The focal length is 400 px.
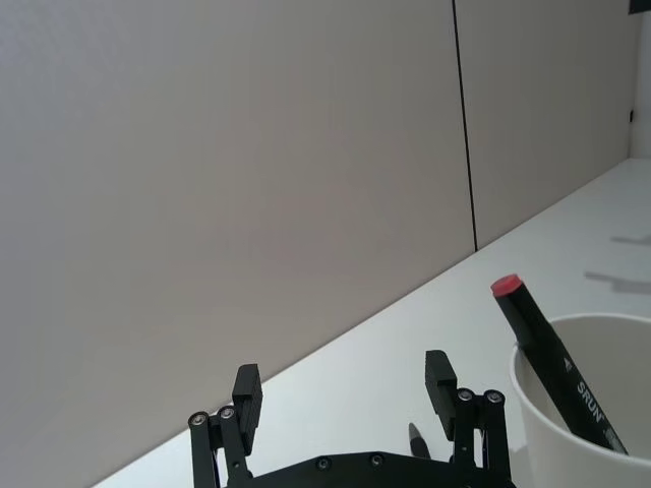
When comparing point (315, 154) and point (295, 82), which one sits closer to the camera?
point (295, 82)

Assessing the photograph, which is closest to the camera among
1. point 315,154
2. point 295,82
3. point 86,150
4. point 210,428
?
point 210,428

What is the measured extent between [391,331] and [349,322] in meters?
0.05

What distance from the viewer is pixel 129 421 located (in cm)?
33.4

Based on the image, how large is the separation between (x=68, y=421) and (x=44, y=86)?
0.25 m

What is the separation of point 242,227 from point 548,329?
0.25 meters

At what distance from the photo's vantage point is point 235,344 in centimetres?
37.2

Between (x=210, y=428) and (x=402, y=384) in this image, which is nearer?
(x=210, y=428)

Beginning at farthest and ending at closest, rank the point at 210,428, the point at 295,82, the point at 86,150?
the point at 295,82 > the point at 86,150 > the point at 210,428

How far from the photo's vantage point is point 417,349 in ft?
1.29

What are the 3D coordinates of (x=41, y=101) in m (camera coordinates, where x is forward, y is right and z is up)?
(0.258, -0.186, 0.089)

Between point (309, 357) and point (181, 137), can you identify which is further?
point (309, 357)

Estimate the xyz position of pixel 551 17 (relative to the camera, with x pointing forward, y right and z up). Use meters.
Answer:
(0.503, 0.285, 0.280)

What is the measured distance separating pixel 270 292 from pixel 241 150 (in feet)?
0.44

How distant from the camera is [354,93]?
1.241 feet

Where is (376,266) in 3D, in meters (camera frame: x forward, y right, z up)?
(0.442, 0.055, -0.032)

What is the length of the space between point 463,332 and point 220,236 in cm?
25.3

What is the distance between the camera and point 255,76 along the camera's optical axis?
12.87 inches

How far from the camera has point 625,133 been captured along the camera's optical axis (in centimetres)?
67.2

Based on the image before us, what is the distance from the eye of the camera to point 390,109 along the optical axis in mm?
404

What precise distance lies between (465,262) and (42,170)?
0.45 meters

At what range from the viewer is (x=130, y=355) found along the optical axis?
323 millimetres

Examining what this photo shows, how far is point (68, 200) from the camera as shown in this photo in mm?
278
